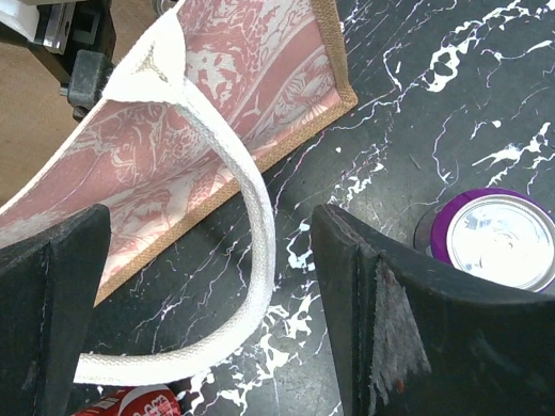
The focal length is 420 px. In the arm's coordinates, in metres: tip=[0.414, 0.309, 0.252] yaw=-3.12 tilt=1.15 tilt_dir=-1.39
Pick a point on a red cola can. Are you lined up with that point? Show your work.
Red cola can: pixel (151, 400)
Spot straight below the gripper: (249, 224)
Offset right in the image ~ -0.126 m
Offset up in the image ~ -0.125 m
Image right, in the arm's axes = (cos(yaw), sin(yaw)) = (cos(-3.12), sin(-3.12)) = (-1.000, -0.022)
Image up, in the arm's axes = (-sin(yaw), cos(yaw)) = (0.022, -1.000)
Move = offset right * image right + offset up * image up = -0.126 * (-1.000, -0.022) + (-0.125) * (0.022, -1.000) = (0.123, 0.128) m
Goal = tip + move = (0.414, 0.309) + (0.123, 0.128) = (0.537, 0.437) m
Distance to move = sqrt(0.123**2 + 0.128**2) = 0.178 m
Lined up (within 0.02 m)? 0.178 >= 0.02, so no
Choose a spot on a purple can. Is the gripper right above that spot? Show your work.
Purple can: pixel (492, 234)
Spot straight below the gripper: (249, 224)
Offset right in the image ~ 0.117 m
Offset up in the image ~ -0.004 m
Image right, in the arm's axes = (cos(yaw), sin(yaw)) = (cos(-3.12), sin(-3.12)) = (-1.000, -0.022)
Image up, in the arm's axes = (-sin(yaw), cos(yaw)) = (0.022, -1.000)
Move = offset right * image right + offset up * image up = 0.117 * (-1.000, -0.022) + (-0.004) * (0.022, -1.000) = (-0.117, 0.001) m
Goal = tip + move = (0.414, 0.309) + (-0.117, 0.001) = (0.297, 0.310) m
Distance to move = sqrt((-0.117)**2 + 0.001**2) = 0.117 m
Lined up (within 0.02 m)? 0.117 >= 0.02, so no
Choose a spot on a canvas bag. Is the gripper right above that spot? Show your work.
Canvas bag: pixel (246, 32)
Spot straight below the gripper: (249, 224)
Offset right in the image ~ 0.003 m
Offset up in the image ~ 0.093 m
Image right, in the arm's axes = (cos(yaw), sin(yaw)) = (cos(-3.12), sin(-3.12)) = (-1.000, -0.022)
Image up, in the arm's axes = (-sin(yaw), cos(yaw)) = (0.022, -1.000)
Move = offset right * image right + offset up * image up = 0.003 * (-1.000, -0.022) + 0.093 * (0.022, -1.000) = (-0.001, -0.093) m
Goal = tip + move = (0.414, 0.309) + (-0.001, -0.093) = (0.413, 0.216) m
Distance to move = sqrt((-0.001)**2 + (-0.093)**2) = 0.093 m
Lined up (within 0.02 m)? 0.093 >= 0.02, so no
